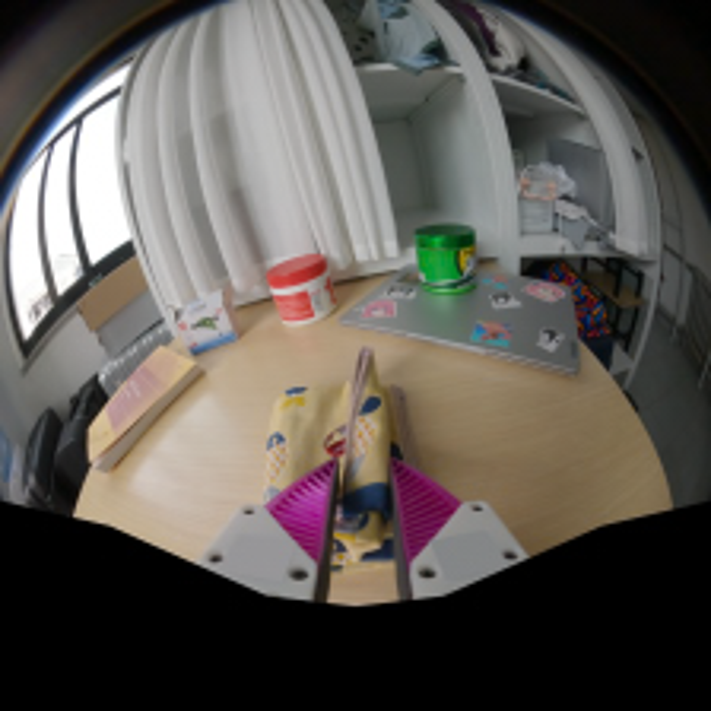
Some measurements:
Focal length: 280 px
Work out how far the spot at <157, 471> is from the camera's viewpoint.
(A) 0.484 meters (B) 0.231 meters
B

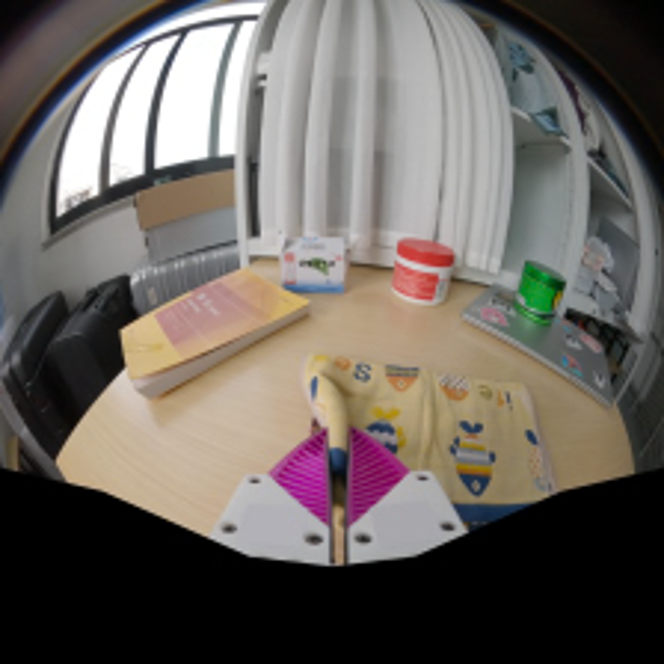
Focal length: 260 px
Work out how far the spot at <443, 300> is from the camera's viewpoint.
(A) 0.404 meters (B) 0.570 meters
A

